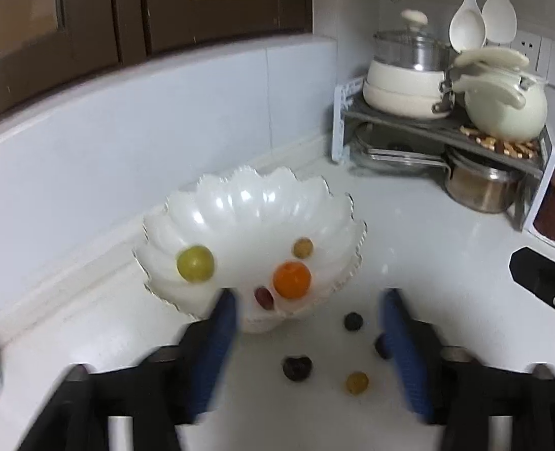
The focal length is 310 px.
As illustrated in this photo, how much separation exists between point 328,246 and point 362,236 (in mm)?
66

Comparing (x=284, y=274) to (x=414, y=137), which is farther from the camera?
(x=414, y=137)

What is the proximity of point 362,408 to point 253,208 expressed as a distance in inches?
12.90

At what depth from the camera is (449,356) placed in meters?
0.072

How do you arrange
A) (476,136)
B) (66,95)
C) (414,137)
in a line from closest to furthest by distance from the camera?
1. (66,95)
2. (476,136)
3. (414,137)

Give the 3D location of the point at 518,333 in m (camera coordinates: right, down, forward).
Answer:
(0.296, 0.141, 0.287)

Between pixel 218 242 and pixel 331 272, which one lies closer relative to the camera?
pixel 331 272

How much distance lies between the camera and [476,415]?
0.163ft

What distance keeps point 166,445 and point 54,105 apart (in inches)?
15.76

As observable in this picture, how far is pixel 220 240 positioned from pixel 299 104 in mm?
299

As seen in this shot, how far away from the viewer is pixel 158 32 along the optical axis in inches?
14.84

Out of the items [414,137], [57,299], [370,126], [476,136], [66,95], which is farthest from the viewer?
[370,126]

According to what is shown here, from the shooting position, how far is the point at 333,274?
366mm

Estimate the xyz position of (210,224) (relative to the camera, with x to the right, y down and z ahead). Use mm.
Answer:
(-102, -1, 467)

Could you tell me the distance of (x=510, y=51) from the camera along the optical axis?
313mm

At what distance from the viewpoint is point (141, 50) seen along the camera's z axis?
377mm

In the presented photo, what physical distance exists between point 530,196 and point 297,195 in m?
0.462

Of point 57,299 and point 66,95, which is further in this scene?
point 57,299

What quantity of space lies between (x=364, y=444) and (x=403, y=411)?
51 millimetres

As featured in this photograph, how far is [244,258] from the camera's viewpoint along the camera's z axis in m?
0.425

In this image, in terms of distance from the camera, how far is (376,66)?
47.8 centimetres

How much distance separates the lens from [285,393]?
282 mm

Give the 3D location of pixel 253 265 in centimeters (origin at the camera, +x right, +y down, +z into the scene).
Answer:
(-3.3, 5.3, 41.7)
